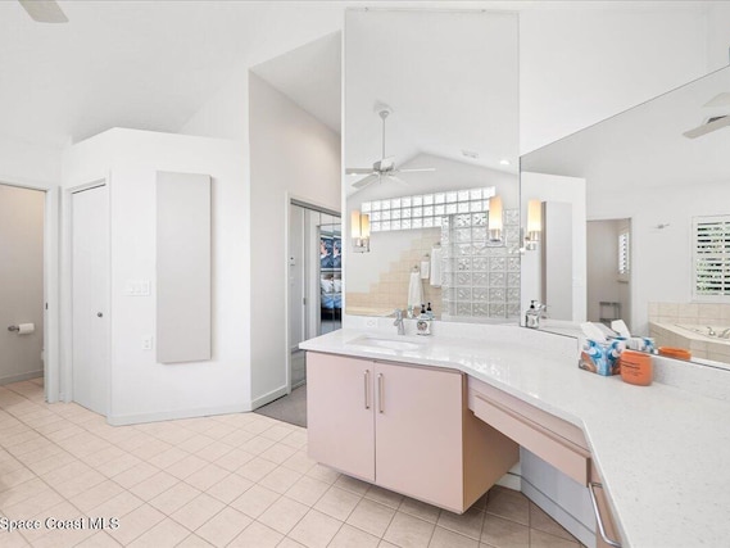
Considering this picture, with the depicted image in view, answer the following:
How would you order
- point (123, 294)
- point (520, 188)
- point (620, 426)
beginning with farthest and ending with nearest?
point (123, 294) → point (520, 188) → point (620, 426)

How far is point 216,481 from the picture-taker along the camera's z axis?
1.99 m

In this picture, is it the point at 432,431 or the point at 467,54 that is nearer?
the point at 432,431

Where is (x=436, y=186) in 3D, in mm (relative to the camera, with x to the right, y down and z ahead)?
(460, -564, 2171)

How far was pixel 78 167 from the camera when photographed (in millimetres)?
3012

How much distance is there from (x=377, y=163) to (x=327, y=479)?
2.07 meters

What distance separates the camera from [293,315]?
366 cm

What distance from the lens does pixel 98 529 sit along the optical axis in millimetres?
1618

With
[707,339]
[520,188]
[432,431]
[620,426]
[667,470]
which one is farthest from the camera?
[520,188]

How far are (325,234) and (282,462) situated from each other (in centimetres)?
260

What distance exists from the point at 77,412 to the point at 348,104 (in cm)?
353

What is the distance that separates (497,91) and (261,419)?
2.99m

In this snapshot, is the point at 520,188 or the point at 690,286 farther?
the point at 520,188

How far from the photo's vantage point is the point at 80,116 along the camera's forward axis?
3.03 meters

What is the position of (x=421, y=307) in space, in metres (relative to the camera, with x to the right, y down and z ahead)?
(0.37, 0.22, 2.25)

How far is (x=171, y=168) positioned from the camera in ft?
9.17

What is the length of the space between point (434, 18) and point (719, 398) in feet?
8.03

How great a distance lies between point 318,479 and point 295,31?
3.32 metres

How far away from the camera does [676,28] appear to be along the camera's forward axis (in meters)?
1.38

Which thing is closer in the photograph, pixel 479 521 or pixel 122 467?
pixel 479 521

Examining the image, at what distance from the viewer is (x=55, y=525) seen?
5.39 ft

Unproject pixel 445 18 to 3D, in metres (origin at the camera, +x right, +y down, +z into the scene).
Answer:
(0.52, -1.65, 2.17)

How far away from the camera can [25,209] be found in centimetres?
376
